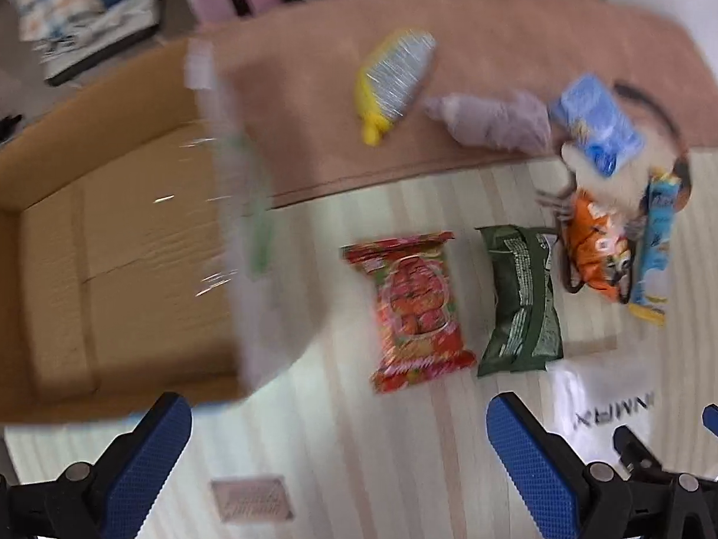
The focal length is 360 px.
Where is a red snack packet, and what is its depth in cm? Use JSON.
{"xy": [412, 310], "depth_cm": 25.4}
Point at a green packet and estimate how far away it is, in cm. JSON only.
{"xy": [521, 301], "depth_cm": 23.7}
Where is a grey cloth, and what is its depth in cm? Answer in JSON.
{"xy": [491, 121], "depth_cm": 24.0}
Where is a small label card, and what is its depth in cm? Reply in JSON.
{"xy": [255, 499], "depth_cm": 28.3}
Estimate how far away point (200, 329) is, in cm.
28.6
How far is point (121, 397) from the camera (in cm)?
26.8
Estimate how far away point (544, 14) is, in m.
0.283
